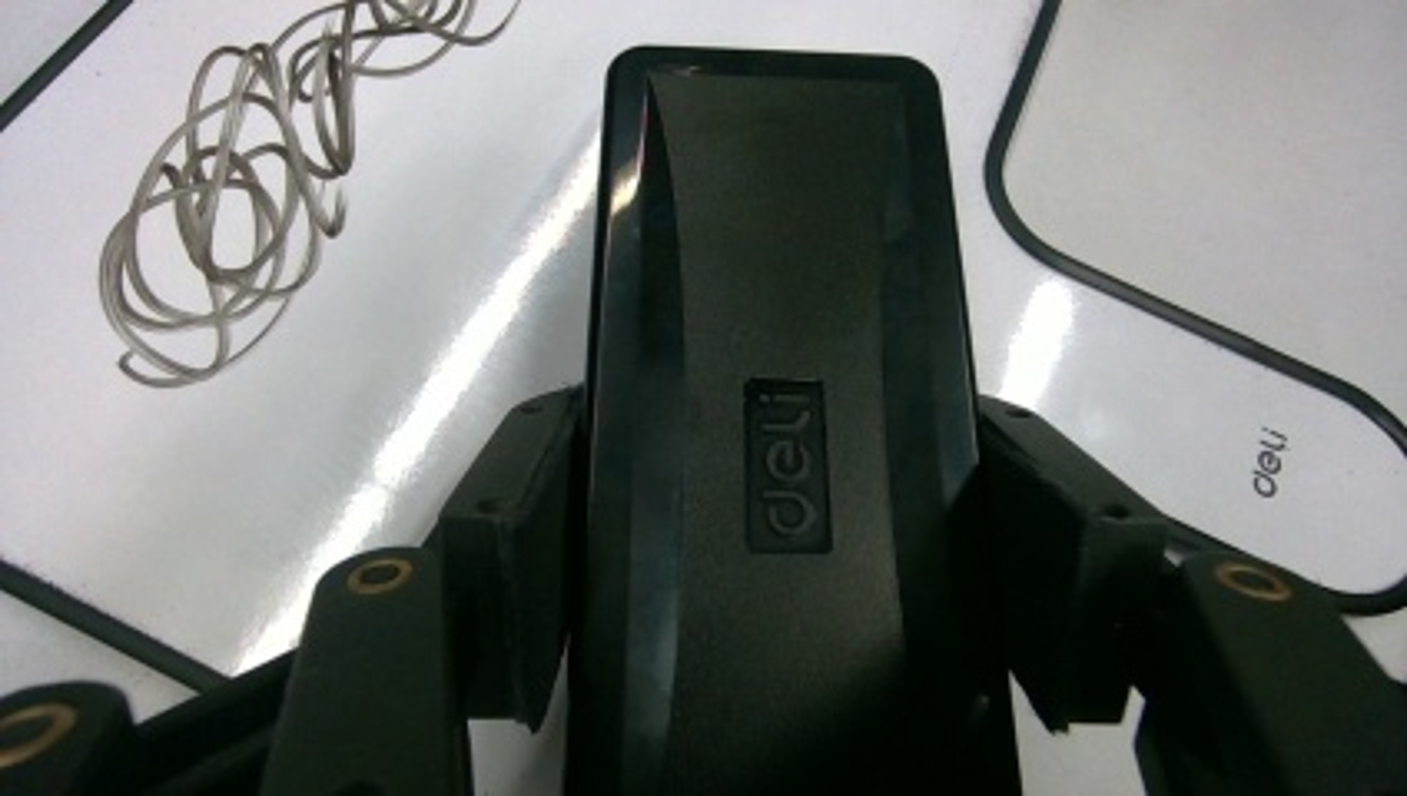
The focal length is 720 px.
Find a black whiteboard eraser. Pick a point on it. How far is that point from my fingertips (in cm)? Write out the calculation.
Where the fingertips would meet: at (765, 446), depth ≈ 11.4 cm
Black whiteboard eraser: at (771, 432), depth ≈ 7.8 cm
Ahead = object depth - fingertip depth = 7.8 - 11.4 = -3.6 cm
Right of the fingertips ≈ -0.2 cm
Down from the fingertips ≈ -0.4 cm
Distance = sqrt(ahead^2 + right^2 + down^2) = sqrt((-3.6)^2 + (-0.2)^2 + (-0.4)^2) = 3.6 cm
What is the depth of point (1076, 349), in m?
0.126
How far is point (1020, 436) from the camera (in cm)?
8.0
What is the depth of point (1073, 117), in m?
0.146
